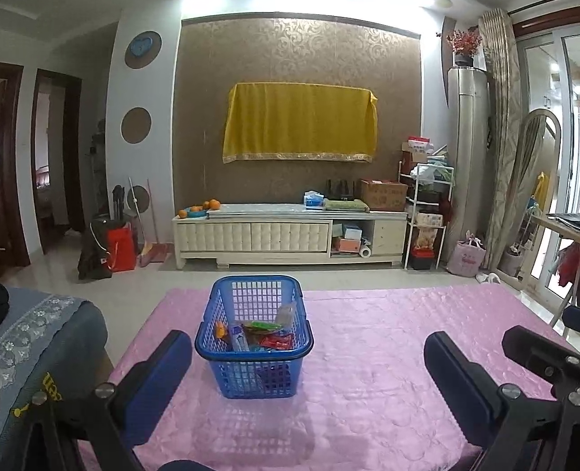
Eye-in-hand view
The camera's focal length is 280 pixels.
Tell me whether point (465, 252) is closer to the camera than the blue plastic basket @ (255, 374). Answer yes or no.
no
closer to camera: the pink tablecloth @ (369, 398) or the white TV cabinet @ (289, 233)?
pink tablecloth
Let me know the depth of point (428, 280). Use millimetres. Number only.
1754
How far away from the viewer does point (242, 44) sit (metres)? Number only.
1.735
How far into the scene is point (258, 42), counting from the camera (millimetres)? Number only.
1739
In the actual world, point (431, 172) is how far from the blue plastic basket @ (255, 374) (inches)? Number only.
72.8
